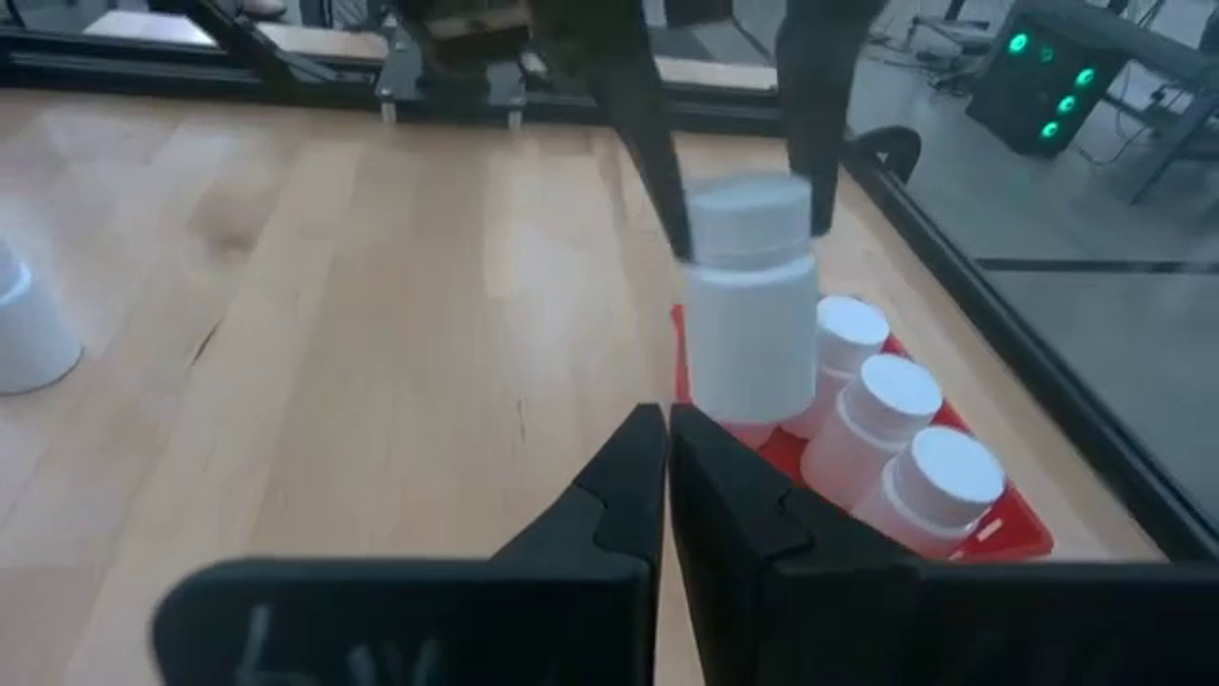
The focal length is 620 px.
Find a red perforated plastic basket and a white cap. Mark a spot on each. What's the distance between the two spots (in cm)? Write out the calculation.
Red perforated plastic basket: pixel (1010, 540), depth: about 24.2 cm
White cap: pixel (751, 208), depth: about 16.3 cm
Difference in the image plane: about 16.7 cm
Depth difference = 24.2 - 16.3 = 7.9 cm
Total distance = sqrt(difference in the image plane^2 + depth difference^2) = sqrt(16.7^2 + 7.9^2) = 18.5 cm
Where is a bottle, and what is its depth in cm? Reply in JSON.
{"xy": [941, 484], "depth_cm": 23.1}
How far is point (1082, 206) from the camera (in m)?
2.65
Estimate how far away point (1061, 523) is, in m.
0.31
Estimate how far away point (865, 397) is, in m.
0.27
